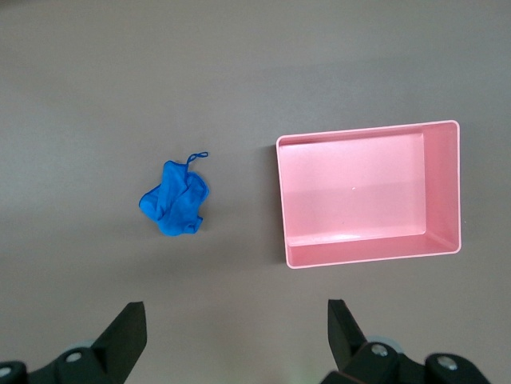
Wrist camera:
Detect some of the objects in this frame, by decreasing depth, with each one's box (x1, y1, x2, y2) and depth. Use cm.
- pink plastic bin: [276, 121, 461, 268]; 64.1 cm
- blue cloth: [139, 152, 209, 236]; 62.3 cm

